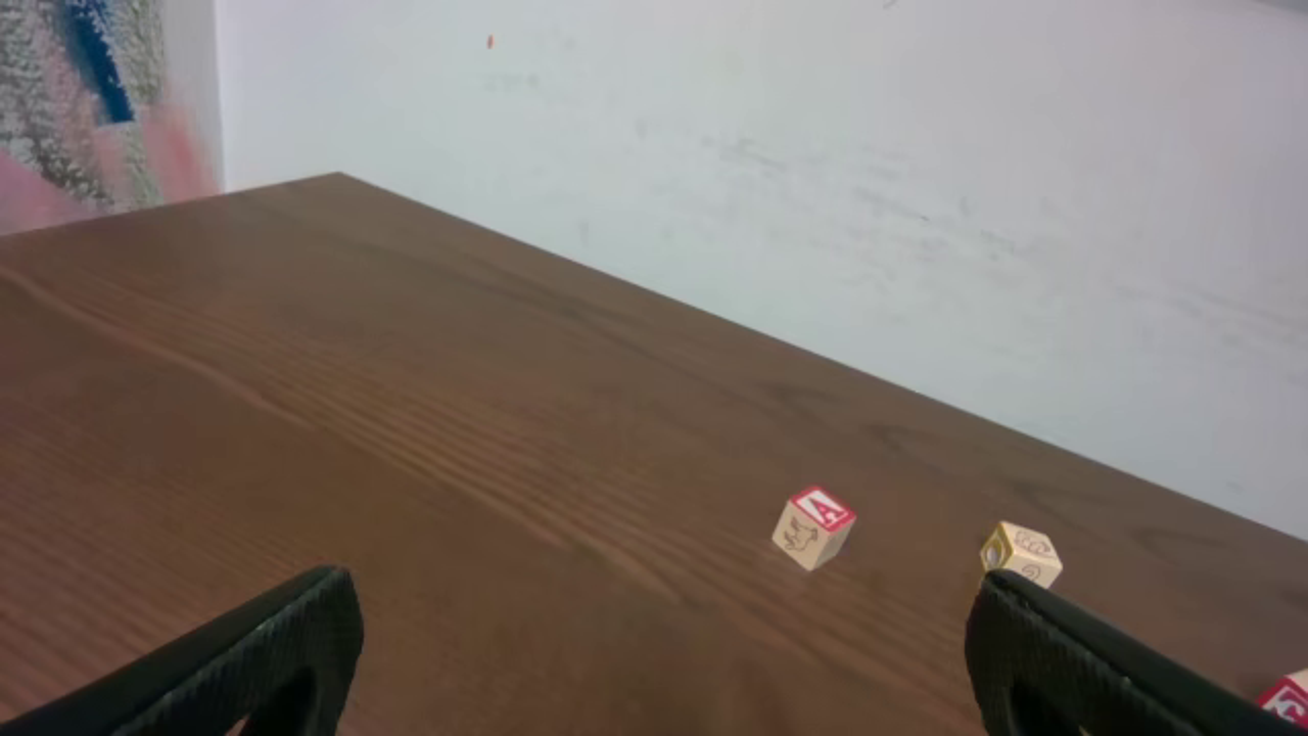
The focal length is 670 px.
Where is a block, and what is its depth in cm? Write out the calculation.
Location: (814, 524)
Opposite edges: (792, 557), (833, 496)
Span in the image = sqrt((833 - 792)^2 + (557 - 496)^2) = 73 px
Actual span: about 4.1 cm
Depth = focal length * actual span / span in the image = 670 * 4.1 / 73 = 37.6 cm
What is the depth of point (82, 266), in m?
0.445
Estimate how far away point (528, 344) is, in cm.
50.6
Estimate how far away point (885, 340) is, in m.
0.637
